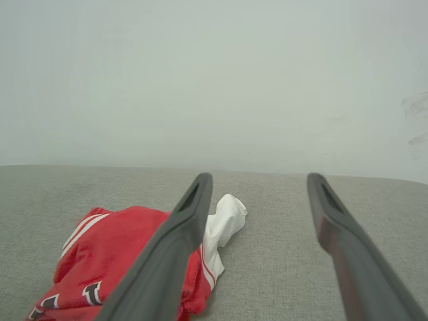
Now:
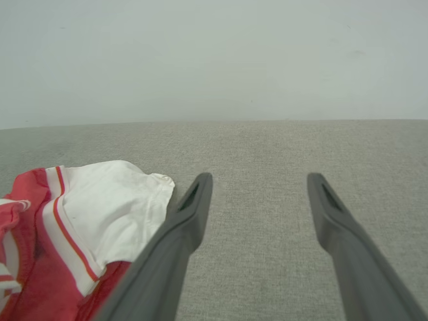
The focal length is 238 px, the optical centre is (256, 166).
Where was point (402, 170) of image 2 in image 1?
[372, 223]
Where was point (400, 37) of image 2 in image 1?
[374, 110]
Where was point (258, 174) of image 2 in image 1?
[254, 222]
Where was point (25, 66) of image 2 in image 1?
[50, 110]
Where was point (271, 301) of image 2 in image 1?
out of view
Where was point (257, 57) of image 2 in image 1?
[256, 118]
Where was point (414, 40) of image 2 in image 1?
[386, 112]
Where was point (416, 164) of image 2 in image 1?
[383, 219]
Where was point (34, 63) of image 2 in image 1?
[59, 108]
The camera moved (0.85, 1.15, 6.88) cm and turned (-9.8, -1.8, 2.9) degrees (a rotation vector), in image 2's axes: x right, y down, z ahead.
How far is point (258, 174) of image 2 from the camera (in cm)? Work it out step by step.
Same point in image 1: (254, 222)
Lens distortion: small
Corrected for the turn = (254, 222) rotated by (9.8, 1.8, -2.9) degrees = (263, 180)
Parallax in y = 180 - 174 = 6 px, too small to triangulate
Depth by eye ≈ 28.3 cm
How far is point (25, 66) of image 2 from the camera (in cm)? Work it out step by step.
Same point in image 1: (50, 110)
Lens distortion: too large to triangulate
Depth by eye ≈ 57.0 cm
